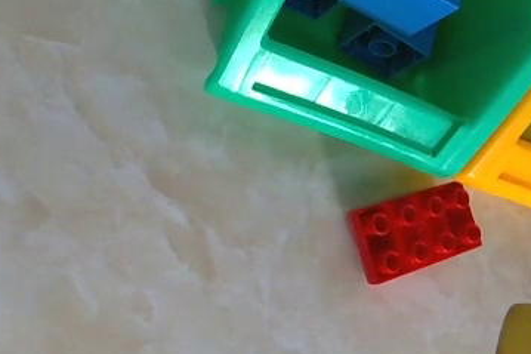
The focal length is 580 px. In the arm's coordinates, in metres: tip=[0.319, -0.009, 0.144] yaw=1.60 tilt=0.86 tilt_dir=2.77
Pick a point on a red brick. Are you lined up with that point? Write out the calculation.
Red brick: at (414, 231)
Spot straight below the gripper: (58, 317)
Offset right in the picture ≈ 0.146 m
Offset up in the picture ≈ 0.036 m
Picture right, in the arm's axes = (cos(yaw), sin(yaw)) = (cos(1.60), sin(1.60)) = (-0.029, 1.000)
Picture up, in the arm's axes = (-sin(yaw), cos(yaw)) = (-1.000, -0.029)
Move = offset right × picture right + offset up × picture up = 0.146 × (-0.029, 1.000) + 0.036 × (-1.000, -0.029) = (-0.040, 0.145) m
Goal = tip + move = (0.319, -0.009) + (-0.040, 0.145) = (0.279, 0.136) m
Distance to move = √((-0.040)² + 0.145²) = 0.150 m
Lined up (within 0.02 m)? 0.150 ≥ 0.02, so no
